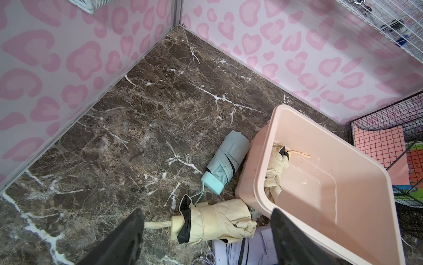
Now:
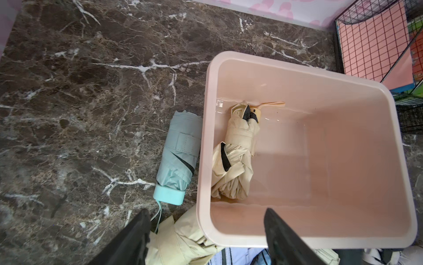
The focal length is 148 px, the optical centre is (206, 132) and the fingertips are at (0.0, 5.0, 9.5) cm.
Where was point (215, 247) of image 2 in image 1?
[244, 229]
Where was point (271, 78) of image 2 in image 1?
[310, 134]
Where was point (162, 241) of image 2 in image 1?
[204, 210]
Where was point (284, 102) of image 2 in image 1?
[310, 155]
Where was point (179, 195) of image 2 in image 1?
[220, 186]
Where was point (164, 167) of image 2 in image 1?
[216, 161]
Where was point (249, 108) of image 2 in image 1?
[284, 148]
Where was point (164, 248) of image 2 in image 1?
[206, 215]
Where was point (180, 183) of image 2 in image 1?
[224, 178]
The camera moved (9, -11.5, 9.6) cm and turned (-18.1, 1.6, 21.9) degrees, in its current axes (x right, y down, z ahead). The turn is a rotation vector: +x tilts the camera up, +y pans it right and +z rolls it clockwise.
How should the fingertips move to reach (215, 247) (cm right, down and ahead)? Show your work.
In image 1: (244, 229)
Lens distortion: small
Without the rotation = (244, 229) rotated by (18.1, -1.6, -21.9) degrees = (256, 156)
Disparity in y = 156 − 247 = -91 px
Pixels from centre = 156 − 132 = 24 px
Depth = (focal length × move down − pixels from centre × move ahead) / disparity = (148 × (-11.5) − 24 × 9.6) / (-91) = (-1702 − 230.4) / (-91) = -1932.4 / (-91) = 21.2 cm
Right of the camera ≈ 1.3 cm
Down from the camera ≈ 15.4 cm
Offset = (right, down, depth) − fingertips = (1.3, 15.4, 21.2) − (0.0, 5.0, 9.5) = (1.3, 10.4, 11.7) cm
Would the fingertips close on that exact spot? no
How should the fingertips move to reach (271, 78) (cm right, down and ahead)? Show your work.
In image 1: (310, 134)
Lens distortion: small, but non-square pixels can throw off triangulation
Estimated depth ≈ 22.2 cm
Right of the camera ≈ 9.8 cm
Down from the camera ≈ -7.6 cm
Offset = (right, down, depth) − fingertips = (9.8, -7.6, 22.2) − (0.0, 5.0, 9.5) = (9.8, -12.6, 12.7) cm
Would the fingertips close on that exact spot? no
